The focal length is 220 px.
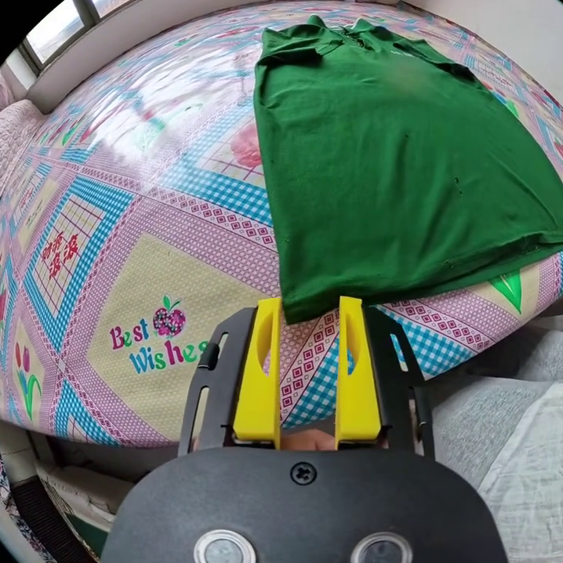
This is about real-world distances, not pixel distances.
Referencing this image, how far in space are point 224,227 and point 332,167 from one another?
0.124 m

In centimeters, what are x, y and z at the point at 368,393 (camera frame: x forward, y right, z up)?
(6.7, 3.0, -3.9)

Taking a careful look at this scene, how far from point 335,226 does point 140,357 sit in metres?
0.225

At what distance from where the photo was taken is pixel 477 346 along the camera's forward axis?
151 mm

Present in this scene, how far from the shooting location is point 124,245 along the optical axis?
22.2cm

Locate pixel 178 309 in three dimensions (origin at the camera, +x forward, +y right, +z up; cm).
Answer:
(19.3, -9.6, -2.4)

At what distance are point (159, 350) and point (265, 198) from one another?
0.575 feet

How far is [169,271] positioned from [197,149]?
0.528ft

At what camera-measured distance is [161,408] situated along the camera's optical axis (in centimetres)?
17.2

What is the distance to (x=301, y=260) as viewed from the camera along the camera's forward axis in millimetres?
186

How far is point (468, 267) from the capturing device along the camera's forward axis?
172 mm

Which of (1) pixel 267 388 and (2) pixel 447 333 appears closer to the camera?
(1) pixel 267 388

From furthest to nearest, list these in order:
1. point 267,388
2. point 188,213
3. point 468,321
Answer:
point 188,213, point 468,321, point 267,388

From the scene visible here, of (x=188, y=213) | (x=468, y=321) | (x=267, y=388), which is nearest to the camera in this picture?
(x=267, y=388)

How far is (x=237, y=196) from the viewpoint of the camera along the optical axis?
215 mm

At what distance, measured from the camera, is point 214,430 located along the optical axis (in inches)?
2.38

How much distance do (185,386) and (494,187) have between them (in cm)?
42.8

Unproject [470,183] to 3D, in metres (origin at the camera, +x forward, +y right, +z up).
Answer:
(0.194, 0.225, 0.130)

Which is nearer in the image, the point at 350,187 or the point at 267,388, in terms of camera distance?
the point at 267,388

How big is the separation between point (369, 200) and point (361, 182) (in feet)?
0.074

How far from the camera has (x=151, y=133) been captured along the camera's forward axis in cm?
28.8

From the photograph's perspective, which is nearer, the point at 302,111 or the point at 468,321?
the point at 468,321

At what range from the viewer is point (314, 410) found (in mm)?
157
